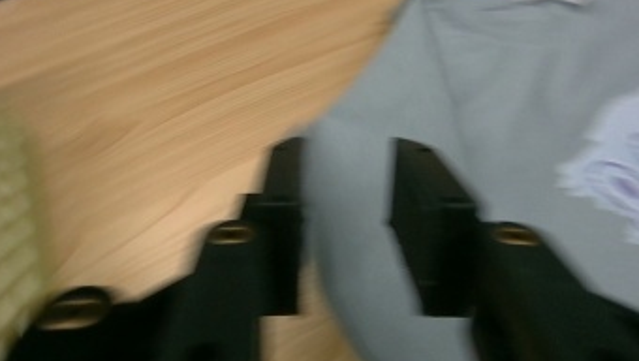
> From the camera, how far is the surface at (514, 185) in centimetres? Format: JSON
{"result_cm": 20.9}
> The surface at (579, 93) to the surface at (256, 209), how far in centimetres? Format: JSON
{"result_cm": 23.1}
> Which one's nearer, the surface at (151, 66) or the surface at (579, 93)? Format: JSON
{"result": "surface at (579, 93)"}
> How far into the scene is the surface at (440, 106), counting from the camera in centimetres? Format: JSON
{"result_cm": 23.7}
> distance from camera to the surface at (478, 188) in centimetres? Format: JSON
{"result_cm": 20.9}
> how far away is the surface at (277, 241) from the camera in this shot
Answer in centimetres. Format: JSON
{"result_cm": 8.1}
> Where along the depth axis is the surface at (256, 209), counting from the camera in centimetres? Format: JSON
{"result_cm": 8.0}
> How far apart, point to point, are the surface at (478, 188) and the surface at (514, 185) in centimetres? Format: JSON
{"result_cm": 1.8}
